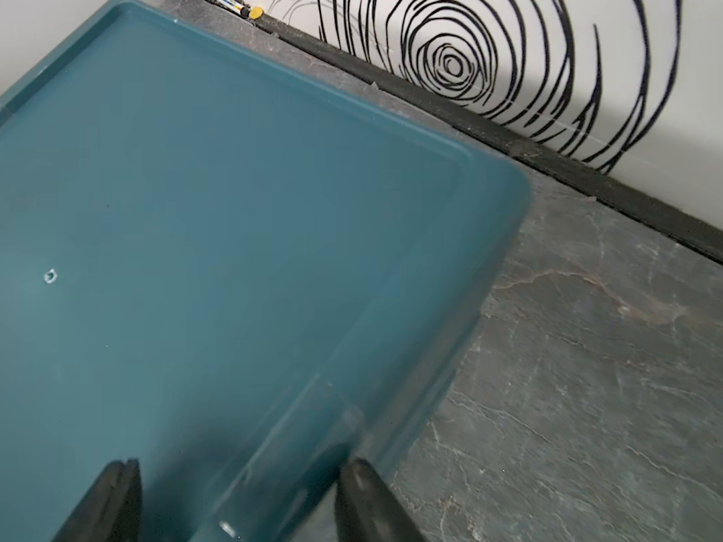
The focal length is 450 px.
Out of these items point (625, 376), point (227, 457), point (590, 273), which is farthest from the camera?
point (590, 273)

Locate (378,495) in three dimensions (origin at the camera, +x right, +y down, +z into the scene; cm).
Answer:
(0.1, 3.7, 8.8)

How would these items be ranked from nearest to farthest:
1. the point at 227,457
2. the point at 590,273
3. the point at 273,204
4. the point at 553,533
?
the point at 227,457, the point at 273,204, the point at 553,533, the point at 590,273

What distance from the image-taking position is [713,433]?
318 millimetres

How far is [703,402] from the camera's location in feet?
1.065

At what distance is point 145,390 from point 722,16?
0.359m

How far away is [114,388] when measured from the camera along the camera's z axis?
0.105 m

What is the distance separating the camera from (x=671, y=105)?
0.355m

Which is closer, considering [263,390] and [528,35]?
[263,390]

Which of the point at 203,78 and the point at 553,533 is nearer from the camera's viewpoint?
the point at 203,78

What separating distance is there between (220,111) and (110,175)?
0.142ft

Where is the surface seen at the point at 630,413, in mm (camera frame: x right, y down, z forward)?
(147, 75, 322)

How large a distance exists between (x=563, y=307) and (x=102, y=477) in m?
0.321

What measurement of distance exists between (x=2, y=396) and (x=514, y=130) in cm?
43.1

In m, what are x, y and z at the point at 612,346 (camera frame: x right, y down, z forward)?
(0.147, 0.041, 0.338)

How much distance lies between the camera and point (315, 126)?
138mm

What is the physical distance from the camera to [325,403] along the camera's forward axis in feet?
0.305

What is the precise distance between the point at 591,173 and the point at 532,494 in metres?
0.236

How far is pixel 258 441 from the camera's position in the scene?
9.8 cm

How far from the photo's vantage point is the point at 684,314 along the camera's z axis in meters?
0.347

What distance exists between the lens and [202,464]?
0.318 ft

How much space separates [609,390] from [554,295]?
60 millimetres

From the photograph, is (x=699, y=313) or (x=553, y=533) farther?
(x=699, y=313)
